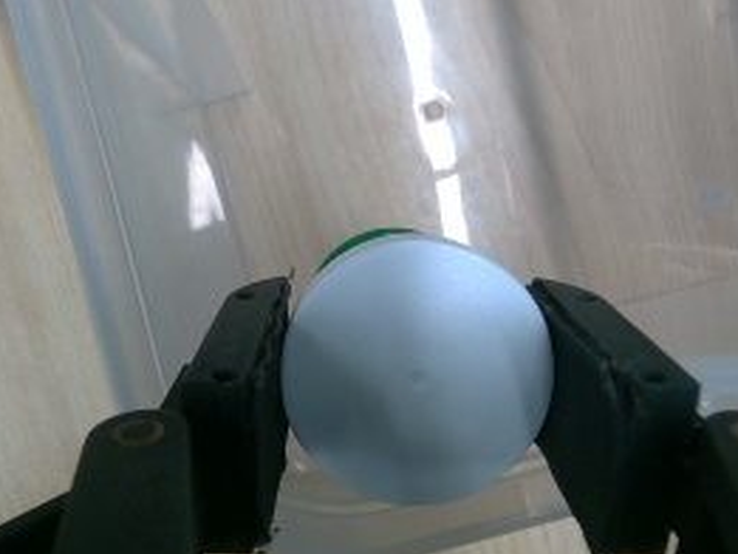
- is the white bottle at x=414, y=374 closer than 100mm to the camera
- yes
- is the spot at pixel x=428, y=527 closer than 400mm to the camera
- yes
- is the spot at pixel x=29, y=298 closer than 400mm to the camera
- yes
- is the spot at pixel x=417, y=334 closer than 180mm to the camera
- yes
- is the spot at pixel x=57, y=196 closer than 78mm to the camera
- no
